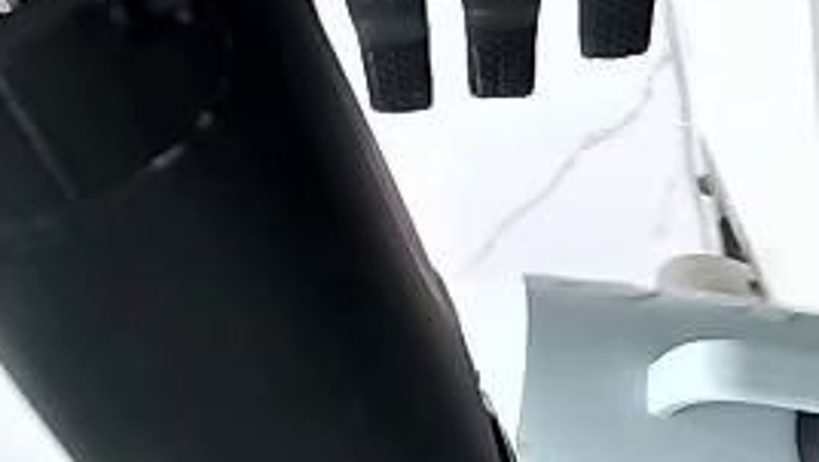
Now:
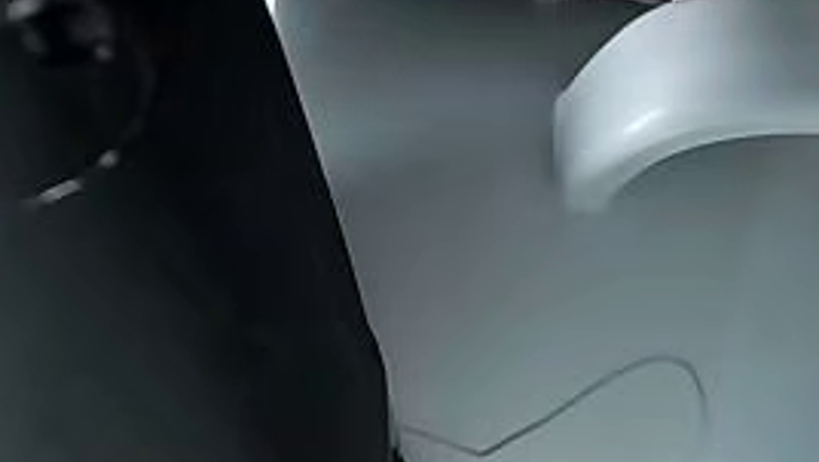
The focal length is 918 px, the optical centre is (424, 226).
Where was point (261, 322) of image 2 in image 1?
moved
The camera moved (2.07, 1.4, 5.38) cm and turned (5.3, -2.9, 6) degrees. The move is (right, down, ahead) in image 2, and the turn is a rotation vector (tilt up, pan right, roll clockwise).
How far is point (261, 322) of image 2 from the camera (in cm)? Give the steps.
In image 1: it moved, so can't triangulate
Estimated depth ≈ 6.5 cm
